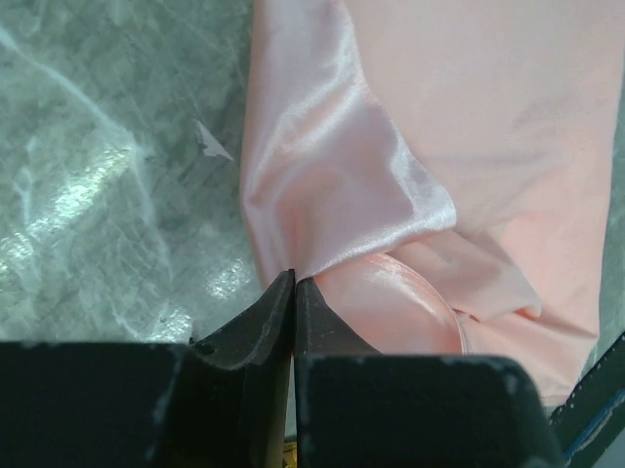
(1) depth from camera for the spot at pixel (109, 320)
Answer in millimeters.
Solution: 213 mm
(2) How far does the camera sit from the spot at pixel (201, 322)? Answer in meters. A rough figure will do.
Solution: 0.23 m
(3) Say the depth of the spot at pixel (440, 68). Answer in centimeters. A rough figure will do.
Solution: 25 cm
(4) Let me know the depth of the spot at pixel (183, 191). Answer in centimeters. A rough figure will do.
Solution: 21 cm
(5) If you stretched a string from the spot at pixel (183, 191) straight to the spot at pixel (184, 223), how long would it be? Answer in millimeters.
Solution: 18 mm
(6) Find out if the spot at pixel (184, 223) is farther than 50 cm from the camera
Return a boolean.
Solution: False
